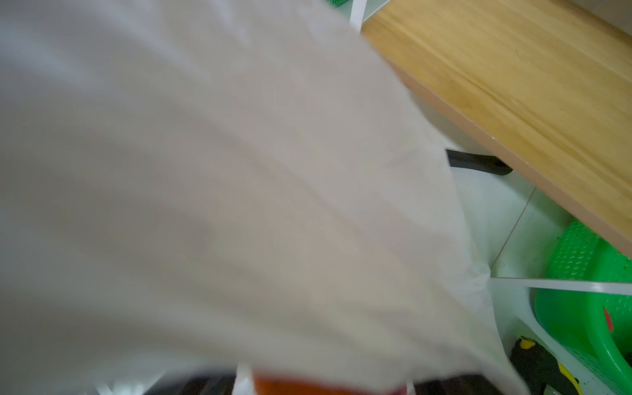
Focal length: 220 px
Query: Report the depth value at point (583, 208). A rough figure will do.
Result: 6 inches
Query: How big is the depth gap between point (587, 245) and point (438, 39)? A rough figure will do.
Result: 2 inches
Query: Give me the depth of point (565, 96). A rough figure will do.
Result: 7 inches
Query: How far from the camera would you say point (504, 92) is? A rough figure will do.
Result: 7 inches
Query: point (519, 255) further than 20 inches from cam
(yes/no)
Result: No
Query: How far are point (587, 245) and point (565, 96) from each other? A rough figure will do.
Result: 7 inches
